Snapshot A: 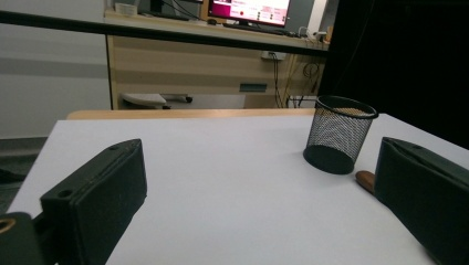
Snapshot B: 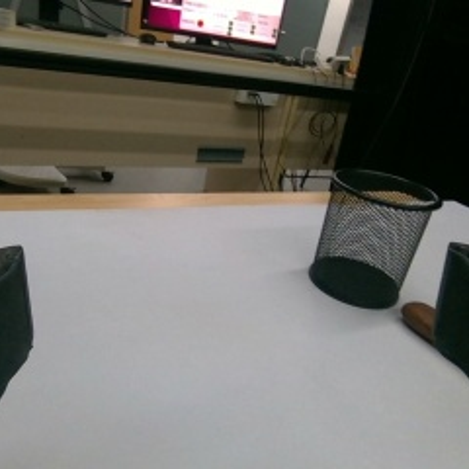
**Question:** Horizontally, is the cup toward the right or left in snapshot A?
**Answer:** Right.

